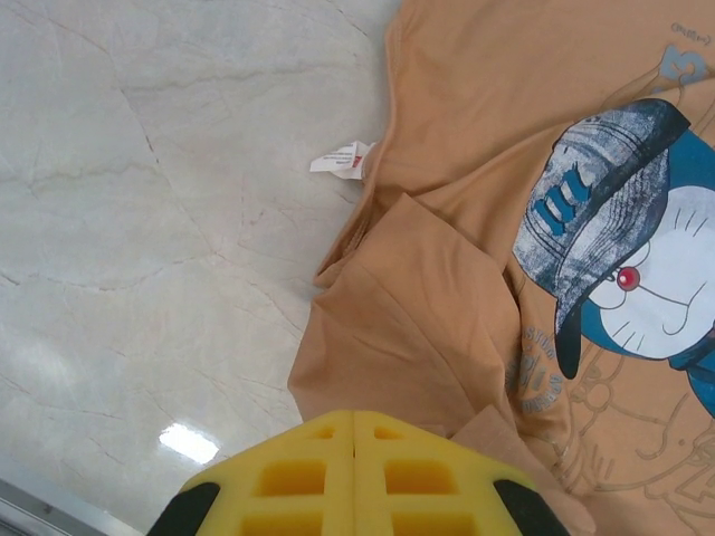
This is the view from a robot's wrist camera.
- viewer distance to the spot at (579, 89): 267 millimeters
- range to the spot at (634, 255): 260 millimeters
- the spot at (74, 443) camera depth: 232 millimeters
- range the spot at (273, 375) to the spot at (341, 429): 169 millimeters
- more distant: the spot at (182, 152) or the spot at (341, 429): The spot at (182, 152)
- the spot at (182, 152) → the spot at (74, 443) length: 169 millimeters
